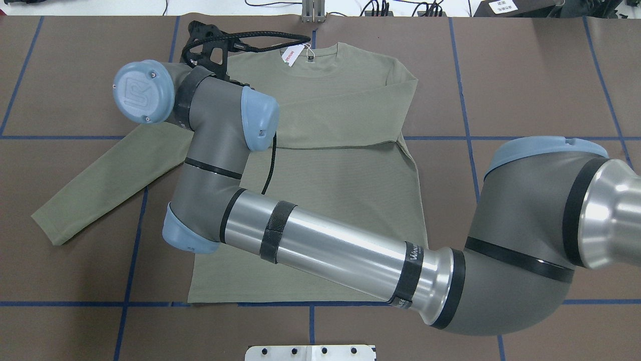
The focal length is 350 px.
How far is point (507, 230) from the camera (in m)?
0.381
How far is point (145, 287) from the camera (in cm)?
76.3
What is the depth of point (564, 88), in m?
0.967
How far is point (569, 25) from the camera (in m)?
1.039
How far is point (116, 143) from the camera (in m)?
0.891
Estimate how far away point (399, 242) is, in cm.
42.2
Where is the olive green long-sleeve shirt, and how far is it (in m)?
(341, 144), 0.888 m
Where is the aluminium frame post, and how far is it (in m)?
(313, 11), 0.990 m
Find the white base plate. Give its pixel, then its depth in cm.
(314, 352), 70.4 cm
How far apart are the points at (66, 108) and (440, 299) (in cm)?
102.1
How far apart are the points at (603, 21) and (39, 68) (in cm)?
162.4
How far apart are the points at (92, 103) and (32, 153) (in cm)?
18.6
